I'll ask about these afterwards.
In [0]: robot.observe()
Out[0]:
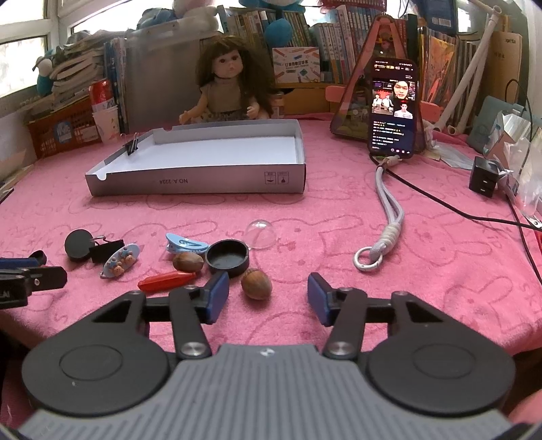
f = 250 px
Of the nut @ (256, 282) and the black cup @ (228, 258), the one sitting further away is the black cup.
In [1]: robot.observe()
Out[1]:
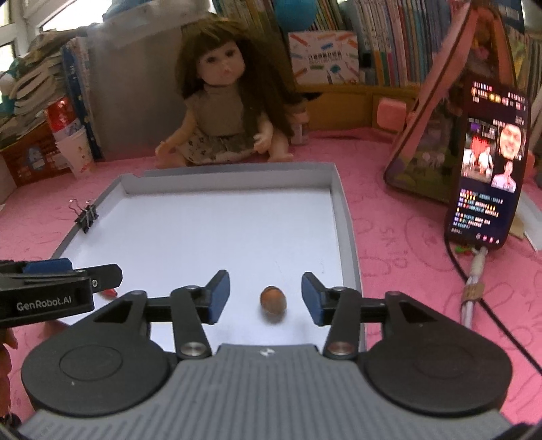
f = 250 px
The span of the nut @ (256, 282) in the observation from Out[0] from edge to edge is 0.021 m.
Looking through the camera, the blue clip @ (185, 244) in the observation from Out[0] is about 0.201 m away.
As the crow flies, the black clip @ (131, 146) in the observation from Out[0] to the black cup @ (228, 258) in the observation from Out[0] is 0.334 m.
